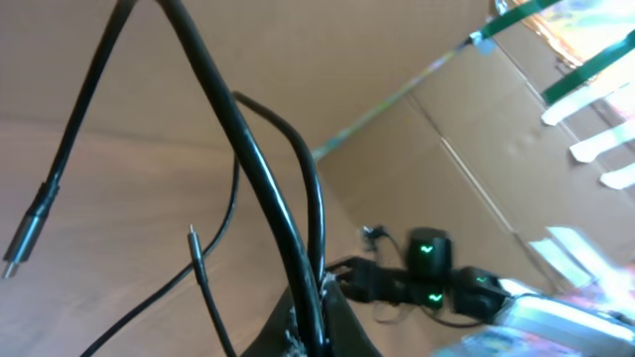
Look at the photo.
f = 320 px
**Depth reading at pixel <598, 227>? Round it.**
96 cm

**Work out whether pixel <221, 150> or pixel <84, 317> is the more distant one.**
pixel <221, 150>

**Less than 100 cm from the camera: is that where pixel <485, 286> is? Reply YES or NO.**
YES

**What's the range from the camera to pixel <590, 251>? Round it.**
97 cm

**What distance separates pixel <444, 183> from the camera? Round it.**
113 cm

**how far away is pixel <471, 258> from the camera in this shot
Round it.**
109 cm

